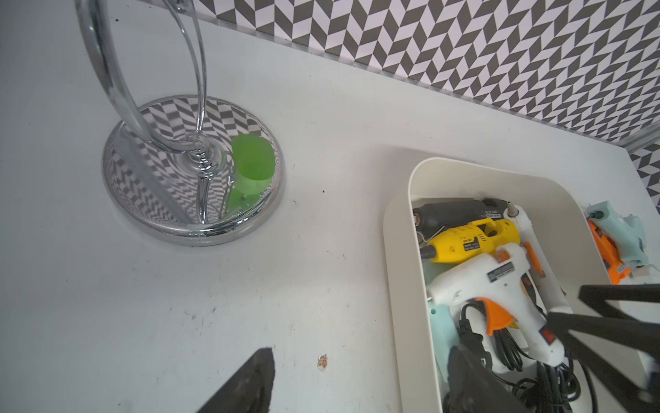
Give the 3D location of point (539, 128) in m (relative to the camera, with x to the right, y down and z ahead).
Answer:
(0.461, -0.200, 0.549)

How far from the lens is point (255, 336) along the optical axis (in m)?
0.220

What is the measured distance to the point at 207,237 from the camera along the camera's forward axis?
0.238m

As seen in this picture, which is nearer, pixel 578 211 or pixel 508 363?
pixel 508 363

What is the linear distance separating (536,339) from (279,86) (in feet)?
1.475

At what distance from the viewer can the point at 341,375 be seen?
0.227m

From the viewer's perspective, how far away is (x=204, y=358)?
8.01 inches

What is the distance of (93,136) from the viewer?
248 millimetres

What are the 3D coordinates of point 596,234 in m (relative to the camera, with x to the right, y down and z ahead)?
(0.448, 0.026, 0.411)

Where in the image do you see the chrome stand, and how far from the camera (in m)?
(143, 200), 0.230 m

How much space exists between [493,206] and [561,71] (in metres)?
0.386

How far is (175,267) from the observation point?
8.86 inches

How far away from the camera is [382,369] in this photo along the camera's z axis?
239 mm

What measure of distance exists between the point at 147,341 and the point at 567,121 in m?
0.894

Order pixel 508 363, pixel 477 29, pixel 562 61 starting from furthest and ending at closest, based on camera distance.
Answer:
pixel 562 61 → pixel 477 29 → pixel 508 363

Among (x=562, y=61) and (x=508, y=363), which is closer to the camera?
(x=508, y=363)

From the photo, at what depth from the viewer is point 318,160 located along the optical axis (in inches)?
12.74

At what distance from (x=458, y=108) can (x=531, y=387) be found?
0.453m
